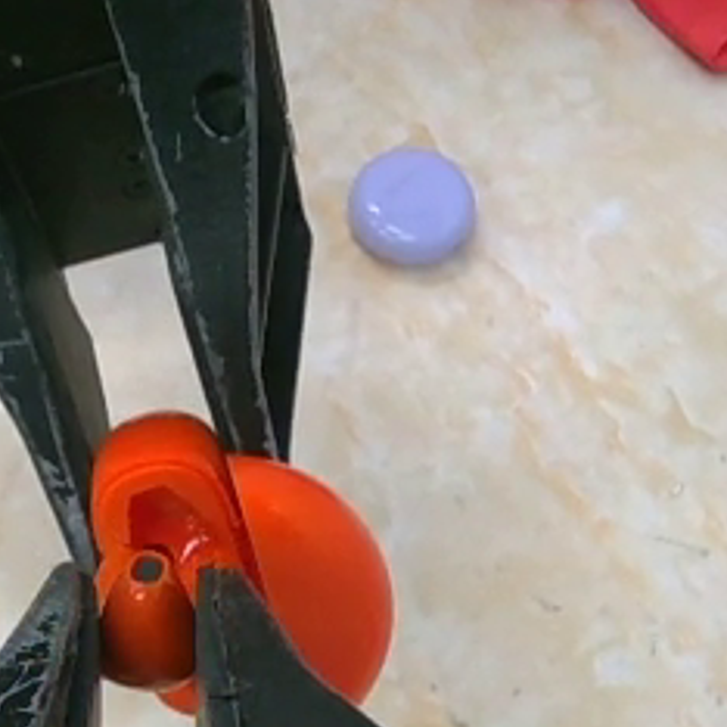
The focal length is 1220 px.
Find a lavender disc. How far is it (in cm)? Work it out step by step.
Position in the image: (411, 209)
Edge pixels: (349, 208), (476, 208)
Apparent size = 476 - 349 = 127 px
Physical size ≈ 4.9 cm
Depth = focal length · physical size / apparent size = 1220 · 4.9 / 127 = 47.1 cm
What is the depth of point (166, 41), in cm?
16.5
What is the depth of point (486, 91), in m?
0.522
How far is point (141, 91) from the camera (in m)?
0.169
